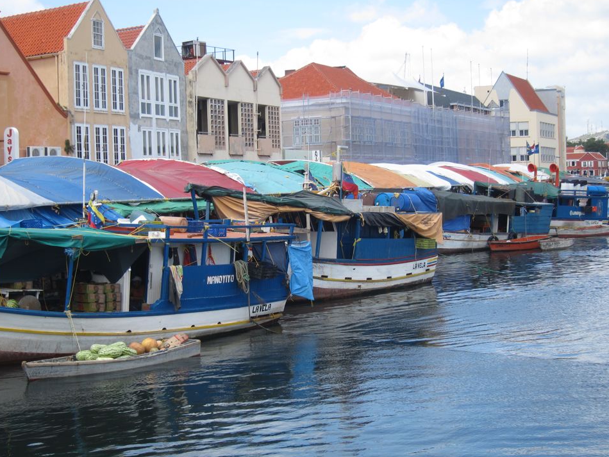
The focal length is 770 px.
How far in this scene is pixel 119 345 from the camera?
60.8 ft

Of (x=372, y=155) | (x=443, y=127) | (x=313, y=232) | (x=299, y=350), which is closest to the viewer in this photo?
(x=299, y=350)

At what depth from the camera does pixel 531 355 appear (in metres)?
20.0

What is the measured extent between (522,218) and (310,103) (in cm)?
1990

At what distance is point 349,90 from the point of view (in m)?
61.2

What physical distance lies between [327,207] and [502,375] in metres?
11.4

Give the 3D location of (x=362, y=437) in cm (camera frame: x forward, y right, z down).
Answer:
(1414, 107, 384)

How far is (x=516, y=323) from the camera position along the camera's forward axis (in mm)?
24635

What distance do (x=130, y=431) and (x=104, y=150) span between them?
83.4 feet

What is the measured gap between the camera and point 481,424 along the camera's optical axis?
14.7m

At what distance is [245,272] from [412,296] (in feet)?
35.5

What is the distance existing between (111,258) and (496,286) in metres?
18.8

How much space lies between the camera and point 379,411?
1557 centimetres

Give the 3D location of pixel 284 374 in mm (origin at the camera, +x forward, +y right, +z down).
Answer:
(18580, -488, 3531)

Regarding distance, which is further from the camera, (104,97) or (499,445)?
(104,97)

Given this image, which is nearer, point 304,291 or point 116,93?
point 304,291

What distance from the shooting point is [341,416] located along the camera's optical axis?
15307mm

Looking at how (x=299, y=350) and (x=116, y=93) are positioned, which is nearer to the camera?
(x=299, y=350)

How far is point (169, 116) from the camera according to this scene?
42142 mm

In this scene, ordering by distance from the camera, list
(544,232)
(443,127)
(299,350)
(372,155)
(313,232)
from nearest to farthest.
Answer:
(299,350) → (313,232) → (544,232) → (372,155) → (443,127)

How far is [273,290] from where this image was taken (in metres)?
24.1

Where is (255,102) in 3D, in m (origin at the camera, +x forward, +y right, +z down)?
(48.68, -3.10, -7.98)

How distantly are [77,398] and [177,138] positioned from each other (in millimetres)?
27703
